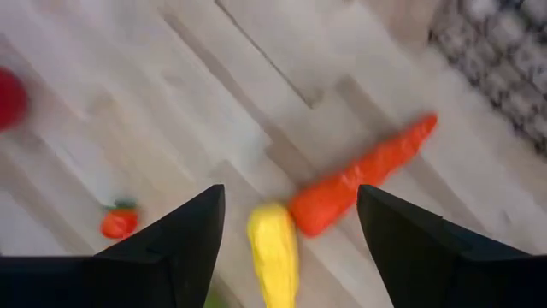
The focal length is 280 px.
How far off are the gripper fingertips from the carrot seen at column 363, row 174 (m)?
Answer:
0.128
